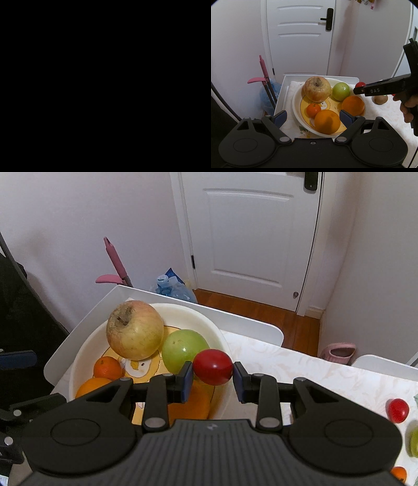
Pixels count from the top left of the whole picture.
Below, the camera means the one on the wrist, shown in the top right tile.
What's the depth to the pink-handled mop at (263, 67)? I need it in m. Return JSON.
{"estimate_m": 0.387}
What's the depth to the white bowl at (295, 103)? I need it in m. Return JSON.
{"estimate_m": 0.228}
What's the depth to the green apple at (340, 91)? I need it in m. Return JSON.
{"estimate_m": 0.246}
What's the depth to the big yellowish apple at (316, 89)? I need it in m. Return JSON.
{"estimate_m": 0.226}
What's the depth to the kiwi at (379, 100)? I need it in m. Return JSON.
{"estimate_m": 0.258}
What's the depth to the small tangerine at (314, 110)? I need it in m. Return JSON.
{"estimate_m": 0.212}
